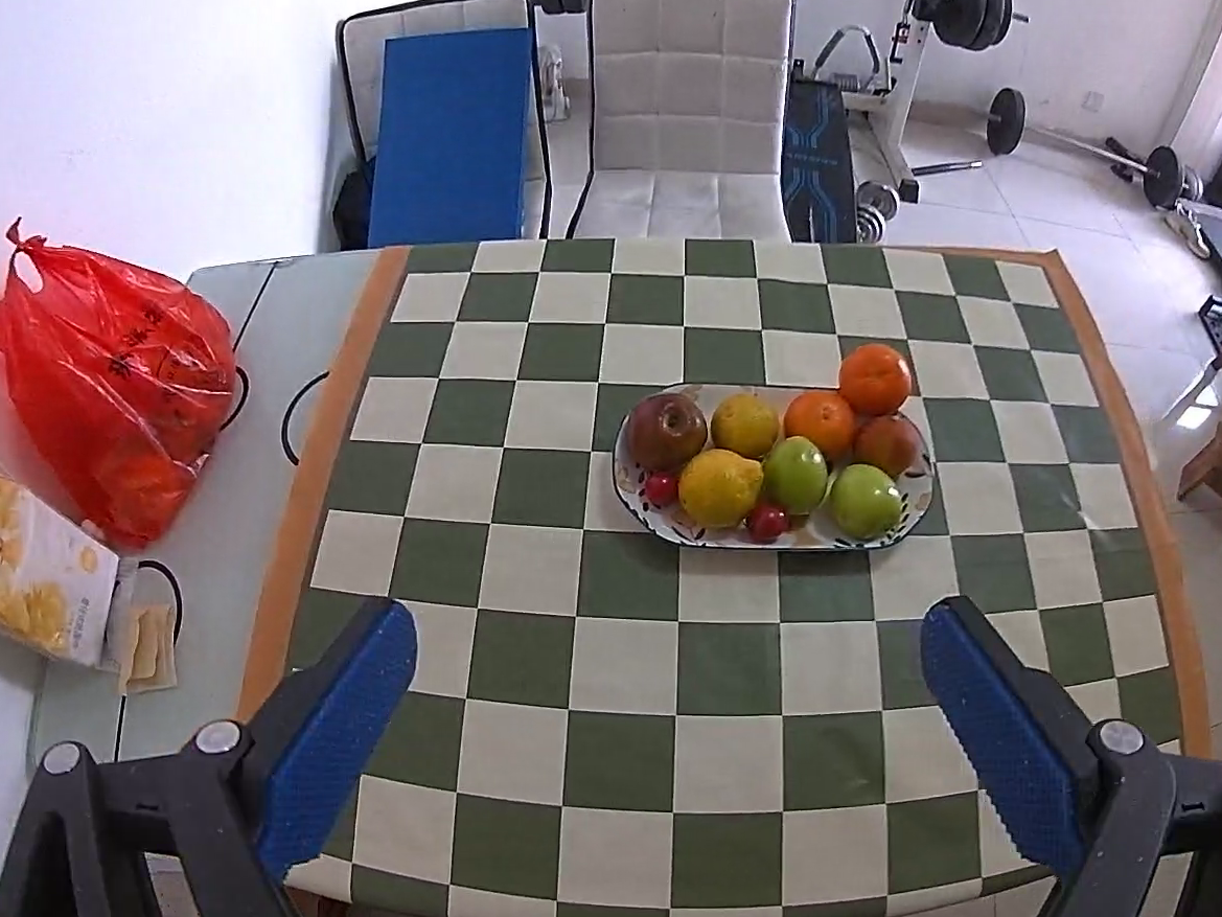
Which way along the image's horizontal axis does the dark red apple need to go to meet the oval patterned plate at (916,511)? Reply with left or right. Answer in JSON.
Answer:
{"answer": "right"}
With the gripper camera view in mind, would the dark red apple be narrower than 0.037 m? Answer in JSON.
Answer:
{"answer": false}
